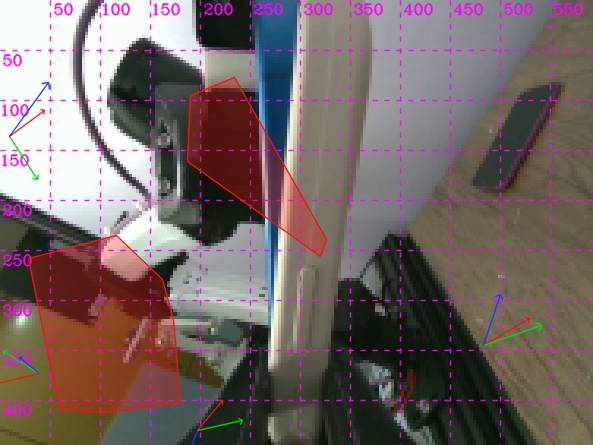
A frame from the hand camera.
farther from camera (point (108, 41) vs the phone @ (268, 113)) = point (108, 41)
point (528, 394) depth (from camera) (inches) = 13
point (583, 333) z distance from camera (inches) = 13
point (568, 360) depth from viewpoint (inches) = 13
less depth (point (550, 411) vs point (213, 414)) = point (213, 414)
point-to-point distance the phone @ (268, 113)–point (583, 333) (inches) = 14
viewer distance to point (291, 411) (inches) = 3
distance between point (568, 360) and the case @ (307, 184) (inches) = 14
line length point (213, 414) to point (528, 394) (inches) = 15
